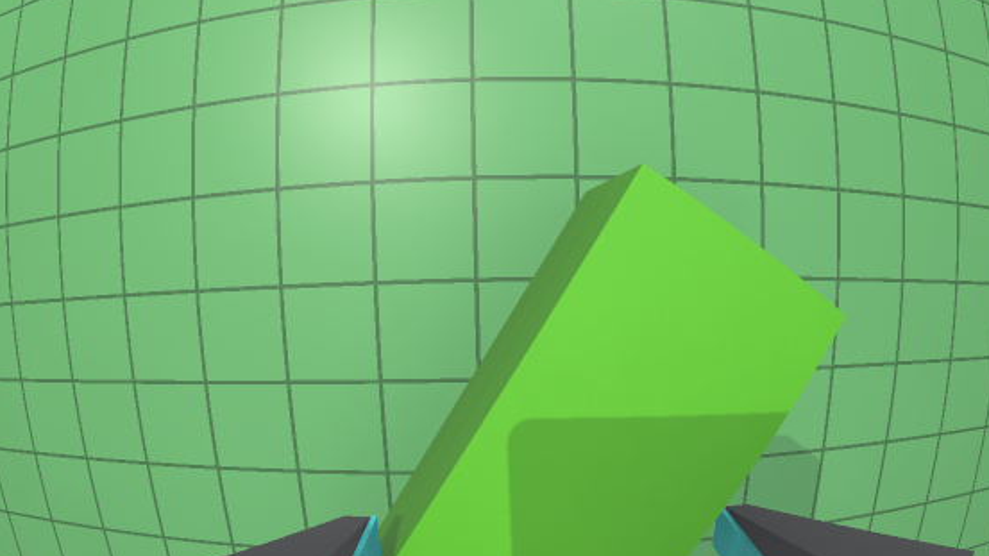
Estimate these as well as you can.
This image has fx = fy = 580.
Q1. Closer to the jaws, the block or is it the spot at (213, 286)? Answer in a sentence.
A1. The block is the nearer one.

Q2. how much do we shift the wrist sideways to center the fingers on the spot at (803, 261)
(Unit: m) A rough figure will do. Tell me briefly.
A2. Looks like 0.09 m to the right.

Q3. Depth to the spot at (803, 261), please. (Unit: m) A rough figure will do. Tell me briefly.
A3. Looks like 0.17 m.

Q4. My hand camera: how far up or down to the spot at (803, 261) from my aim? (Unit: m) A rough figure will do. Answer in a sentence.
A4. Go 0.06 m up.

